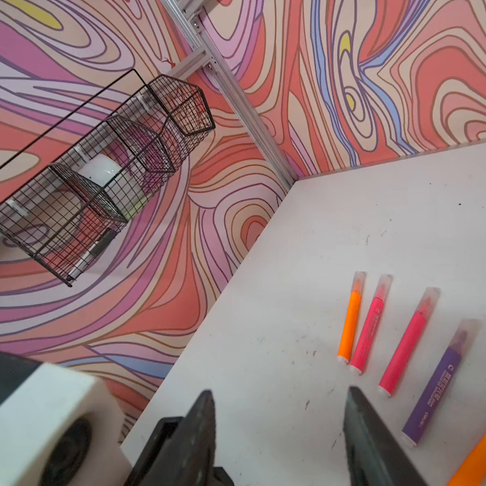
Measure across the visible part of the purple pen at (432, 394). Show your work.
Actual span ≈ 13.8 cm
Endpoints: (408, 439), (474, 319)
Span in pixels = sqrt((474 - 408)^2 + (439 - 319)^2) = 137 px
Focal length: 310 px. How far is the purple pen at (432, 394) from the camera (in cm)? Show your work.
Distance = focal length * actual span / span in pixels = 310 * 13.8 / 137 = 31.2 cm
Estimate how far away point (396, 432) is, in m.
0.31
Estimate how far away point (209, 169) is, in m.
0.74
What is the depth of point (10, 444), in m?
0.08
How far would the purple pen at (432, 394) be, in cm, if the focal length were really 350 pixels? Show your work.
Distance = focal length * actual span / span in pixels = 350 * 13.8 / 137 = 35.3 cm
